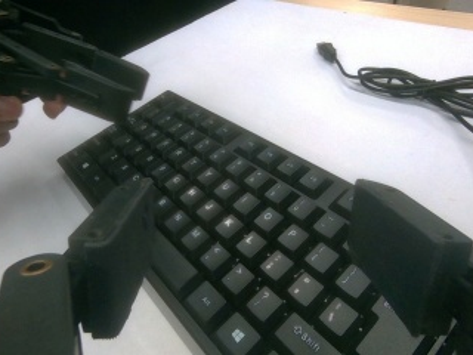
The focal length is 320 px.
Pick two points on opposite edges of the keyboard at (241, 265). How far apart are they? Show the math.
Physical size ≈ 12.6 cm
Edges: (177, 315), (348, 183)
Apparent size = √((348 - 177)² + (315 - 183)²) = 216 px
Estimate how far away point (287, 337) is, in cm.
14.4
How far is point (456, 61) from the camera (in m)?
0.31
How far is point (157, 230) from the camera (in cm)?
20.4
